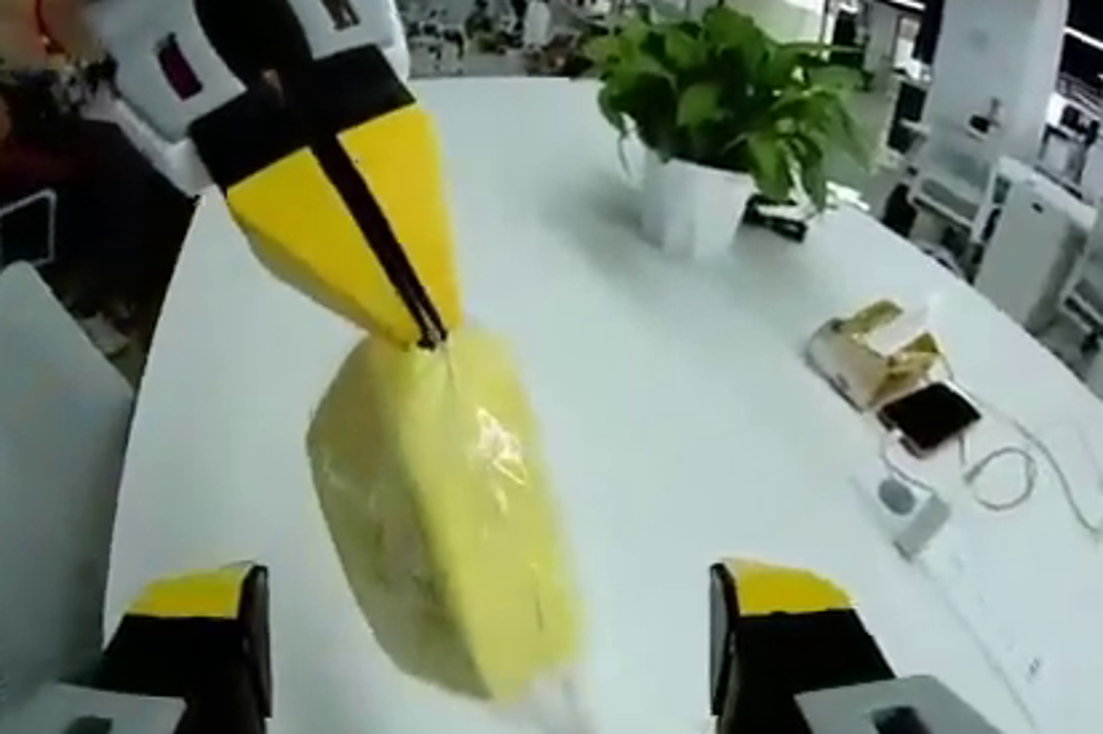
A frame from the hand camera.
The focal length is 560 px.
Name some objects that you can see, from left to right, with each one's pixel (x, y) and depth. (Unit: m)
- yellow item in plastic: [433, 489], 0.109 m
- green potted plant: [722, 110], 0.562 m
- brown tissue box: [842, 353], 0.485 m
- black smartphone: [928, 417], 0.438 m

